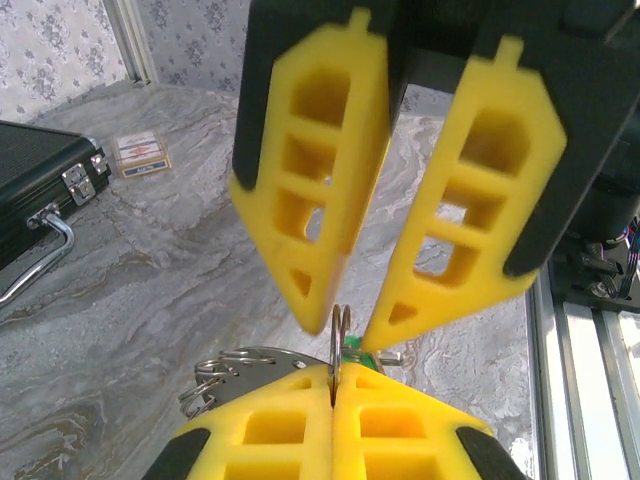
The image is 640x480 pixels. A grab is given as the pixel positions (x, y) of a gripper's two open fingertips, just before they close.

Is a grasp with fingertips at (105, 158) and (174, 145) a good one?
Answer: Yes

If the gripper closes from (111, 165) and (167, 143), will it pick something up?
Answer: Yes

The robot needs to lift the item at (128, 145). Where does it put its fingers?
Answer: [[109, 165], [173, 149]]

